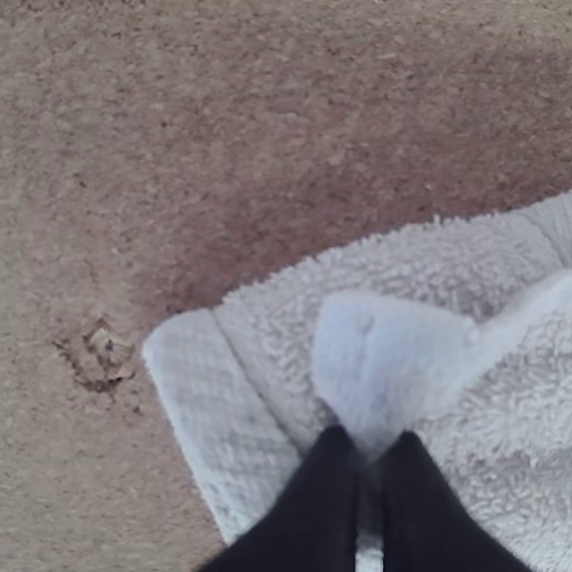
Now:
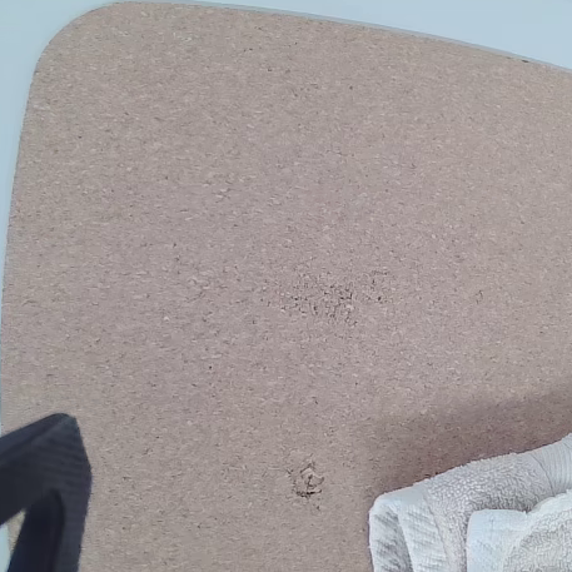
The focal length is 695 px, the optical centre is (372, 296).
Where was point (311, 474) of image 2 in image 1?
[109, 341]
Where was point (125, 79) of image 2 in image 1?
out of view
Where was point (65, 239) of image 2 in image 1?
out of view
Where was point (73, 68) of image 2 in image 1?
out of view
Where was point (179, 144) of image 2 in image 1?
out of view
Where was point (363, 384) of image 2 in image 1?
[180, 123]
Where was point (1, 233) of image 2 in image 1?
out of view
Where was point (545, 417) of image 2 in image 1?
out of view
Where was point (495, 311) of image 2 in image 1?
out of view
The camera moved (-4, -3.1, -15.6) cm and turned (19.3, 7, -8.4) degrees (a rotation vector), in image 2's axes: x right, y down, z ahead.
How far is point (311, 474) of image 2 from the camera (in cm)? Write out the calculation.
In image 1: (109, 341)
Lens distortion: too large to triangulate
Depth ≈ 25.6 cm
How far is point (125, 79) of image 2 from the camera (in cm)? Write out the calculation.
In image 1: out of view, so can't triangulate
Depth ≈ 24.1 cm
